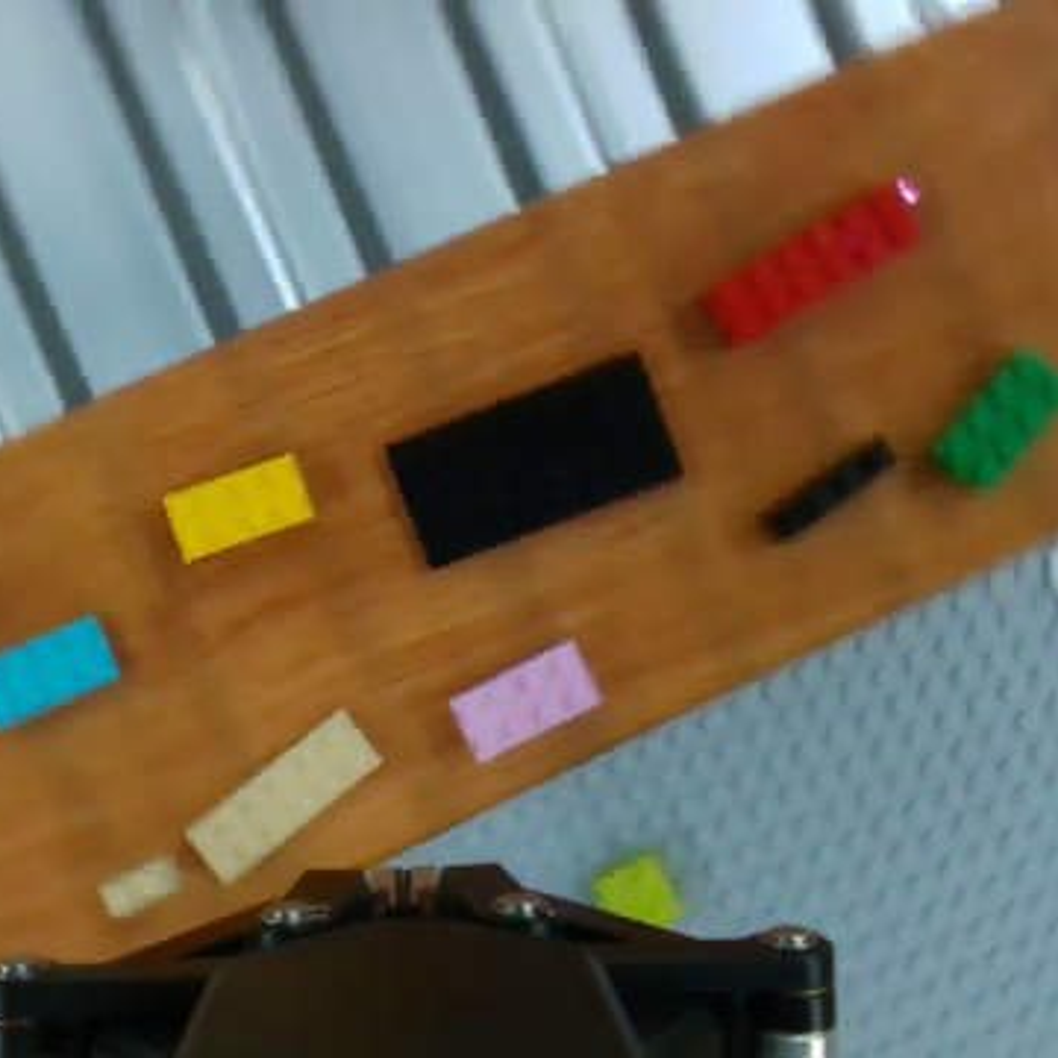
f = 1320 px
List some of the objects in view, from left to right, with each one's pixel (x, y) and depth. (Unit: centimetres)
- yellow lego brick: [157, 880], 31.7 cm
- yellow lego brick: [265, 498], 30.7 cm
- yellow lego brick: [336, 756], 31.2 cm
- pink lego brick: [515, 706], 31.0 cm
- black lego brick: [598, 436], 30.7 cm
- green lego brick: [642, 889], 30.6 cm
- black lego brick: [856, 471], 30.2 cm
- red lego brick: [874, 230], 30.1 cm

